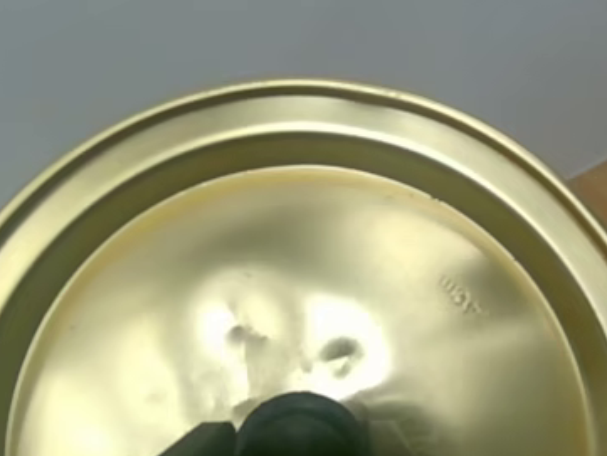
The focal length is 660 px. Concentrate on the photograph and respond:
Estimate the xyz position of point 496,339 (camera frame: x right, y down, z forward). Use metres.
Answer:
(0.042, 0.024, 0.139)

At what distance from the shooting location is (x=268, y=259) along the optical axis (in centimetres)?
14.8

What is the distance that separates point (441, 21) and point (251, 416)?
274 mm

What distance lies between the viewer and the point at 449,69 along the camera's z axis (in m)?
0.370

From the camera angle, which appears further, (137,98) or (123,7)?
(137,98)

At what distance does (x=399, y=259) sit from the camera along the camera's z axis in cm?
14.6

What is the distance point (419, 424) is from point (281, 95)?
0.255 feet

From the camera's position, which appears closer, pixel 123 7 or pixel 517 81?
pixel 123 7

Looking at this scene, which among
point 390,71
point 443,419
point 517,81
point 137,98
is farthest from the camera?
point 517,81

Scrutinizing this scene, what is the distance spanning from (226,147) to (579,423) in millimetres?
98

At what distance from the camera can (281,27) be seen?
31.5cm

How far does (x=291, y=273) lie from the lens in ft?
0.481

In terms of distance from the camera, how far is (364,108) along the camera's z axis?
14.7 centimetres

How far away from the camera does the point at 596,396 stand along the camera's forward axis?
13.3cm

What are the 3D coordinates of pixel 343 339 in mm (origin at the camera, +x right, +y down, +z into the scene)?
(9, 24, 142)

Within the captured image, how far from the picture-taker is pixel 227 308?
146 mm

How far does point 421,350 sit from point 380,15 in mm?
232

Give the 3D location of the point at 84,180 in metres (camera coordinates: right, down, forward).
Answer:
(-0.047, -0.010, 0.148)

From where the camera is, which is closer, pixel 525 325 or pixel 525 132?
pixel 525 325

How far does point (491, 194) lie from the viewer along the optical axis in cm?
14.3

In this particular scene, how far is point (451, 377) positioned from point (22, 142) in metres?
0.236

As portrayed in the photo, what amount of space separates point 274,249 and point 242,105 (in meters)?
0.032

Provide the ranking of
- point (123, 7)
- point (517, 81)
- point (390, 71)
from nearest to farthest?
point (123, 7)
point (390, 71)
point (517, 81)
